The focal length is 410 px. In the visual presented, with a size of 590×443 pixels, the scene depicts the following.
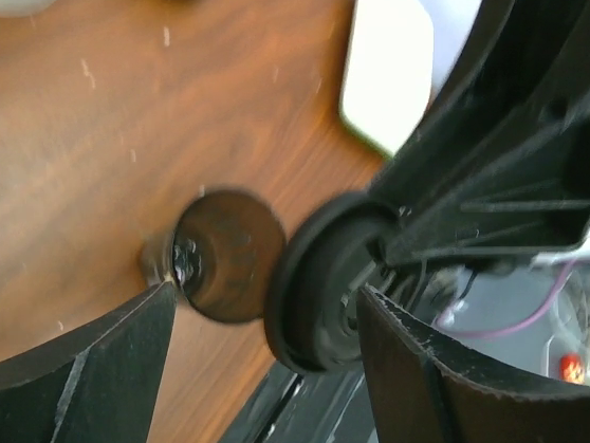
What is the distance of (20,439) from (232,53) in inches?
15.90

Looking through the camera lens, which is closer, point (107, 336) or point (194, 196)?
point (107, 336)

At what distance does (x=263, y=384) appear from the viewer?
0.38 m

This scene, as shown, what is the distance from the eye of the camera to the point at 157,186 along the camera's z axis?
337mm

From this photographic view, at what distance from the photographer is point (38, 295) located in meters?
0.27

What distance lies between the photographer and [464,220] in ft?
0.56

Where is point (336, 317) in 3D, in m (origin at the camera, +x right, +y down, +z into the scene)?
(0.017, 0.039, 0.165)

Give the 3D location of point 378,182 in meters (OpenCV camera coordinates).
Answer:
(0.038, -0.018, 0.188)

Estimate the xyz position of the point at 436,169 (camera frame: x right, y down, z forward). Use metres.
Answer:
(0.063, -0.023, 0.185)

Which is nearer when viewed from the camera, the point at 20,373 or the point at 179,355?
the point at 20,373

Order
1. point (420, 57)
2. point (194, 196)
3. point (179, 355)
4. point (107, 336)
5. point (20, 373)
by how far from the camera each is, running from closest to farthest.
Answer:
point (20, 373) → point (107, 336) → point (179, 355) → point (194, 196) → point (420, 57)

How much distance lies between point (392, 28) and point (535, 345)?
1.970 ft

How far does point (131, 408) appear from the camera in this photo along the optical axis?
0.10 meters

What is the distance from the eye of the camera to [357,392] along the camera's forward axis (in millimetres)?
441

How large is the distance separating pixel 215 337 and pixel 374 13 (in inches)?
17.59

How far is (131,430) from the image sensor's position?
0.345 ft

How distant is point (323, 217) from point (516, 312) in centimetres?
68.3

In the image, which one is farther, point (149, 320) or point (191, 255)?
point (191, 255)

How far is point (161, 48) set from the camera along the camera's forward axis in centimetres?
36.0

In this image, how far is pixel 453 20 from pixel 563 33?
55.4 centimetres

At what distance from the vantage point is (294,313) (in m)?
0.16

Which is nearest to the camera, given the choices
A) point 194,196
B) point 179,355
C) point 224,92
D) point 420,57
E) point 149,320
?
point 149,320

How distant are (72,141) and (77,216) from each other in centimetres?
5.6
